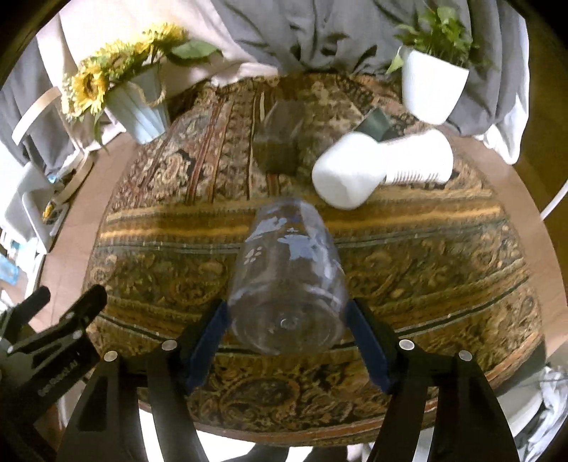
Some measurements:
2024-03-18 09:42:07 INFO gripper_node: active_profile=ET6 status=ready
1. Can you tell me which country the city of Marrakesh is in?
Morocco
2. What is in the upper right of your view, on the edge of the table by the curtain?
A potted green plant
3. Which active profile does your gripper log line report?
The log line reports the active profile as ET6.
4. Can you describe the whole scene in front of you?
I'm holding a clear, see-through cup between my gripper's fingers above a round table covered with an ornate brown and gold cloth. Yellow flowers in a bucket-like vase, a green plant in a white pot, a dark tinted object and a white object lying on its side are towards the back. Grey and white curtains hang behind the table.
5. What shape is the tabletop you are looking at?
Round
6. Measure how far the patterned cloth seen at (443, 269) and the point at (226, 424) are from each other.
266 mm.
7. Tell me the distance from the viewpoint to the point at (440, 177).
217 mm.
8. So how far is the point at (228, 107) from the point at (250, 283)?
452 mm.
